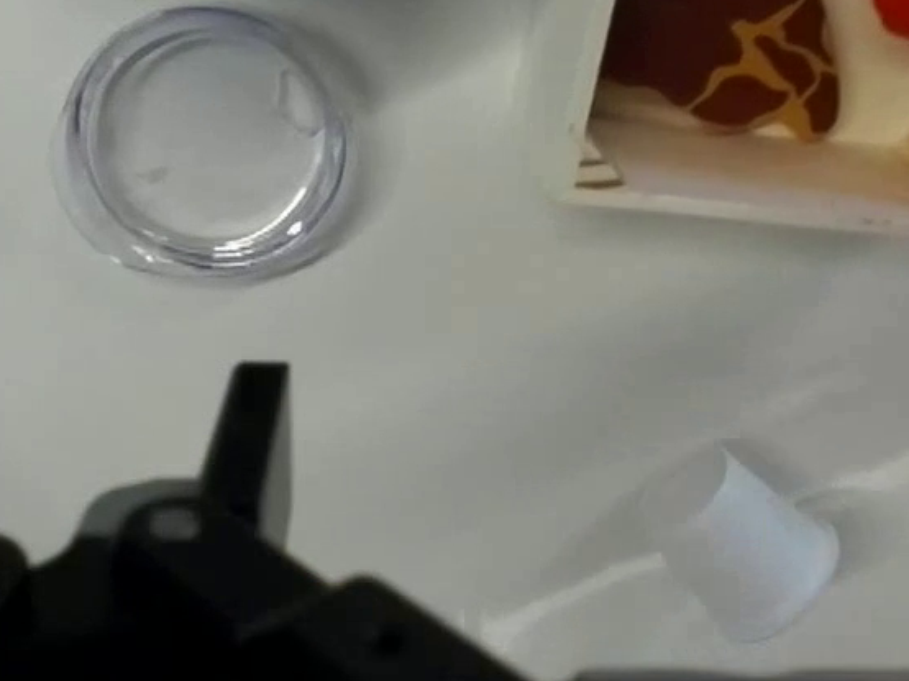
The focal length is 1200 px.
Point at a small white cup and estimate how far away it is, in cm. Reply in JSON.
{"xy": [750, 555], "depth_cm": 38.7}
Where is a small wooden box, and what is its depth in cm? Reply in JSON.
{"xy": [799, 186], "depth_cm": 31.0}
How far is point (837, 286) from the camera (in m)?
0.373
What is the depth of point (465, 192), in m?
0.351
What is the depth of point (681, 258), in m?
0.365
